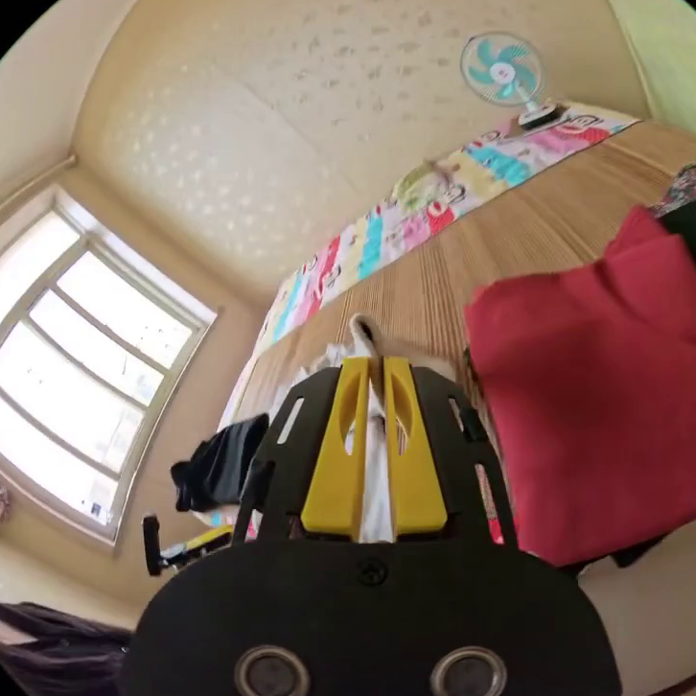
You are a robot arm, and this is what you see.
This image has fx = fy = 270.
Which is closer: the woven mat at pixel x=524, y=231, point x=461, y=492?

Point x=461, y=492

how far away is the black garment at pixel x=222, y=466 from the camera in this shot

32.2 inches

What distance separates the patterned quilt at pixel x=409, y=212 from the camera?

40.9 inches

How far back from the lens is point x=407, y=194?

44.2 inches

